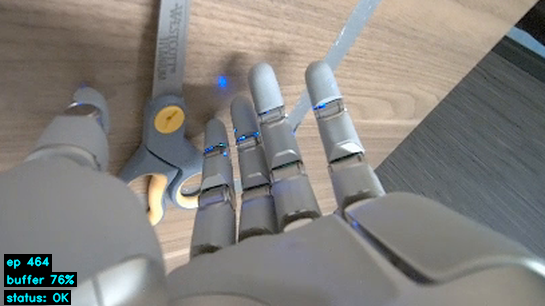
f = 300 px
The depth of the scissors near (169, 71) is 13.0cm.
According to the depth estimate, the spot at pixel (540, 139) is 132.1cm from the camera.
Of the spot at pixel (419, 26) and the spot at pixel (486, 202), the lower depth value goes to the spot at pixel (419, 26).
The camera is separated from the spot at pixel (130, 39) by 12.0cm.
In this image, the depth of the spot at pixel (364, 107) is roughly 28.6cm.
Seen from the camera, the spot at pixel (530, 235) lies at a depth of 129.1cm.
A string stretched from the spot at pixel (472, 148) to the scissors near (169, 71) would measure 154.2cm.
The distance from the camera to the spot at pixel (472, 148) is 143.0cm.
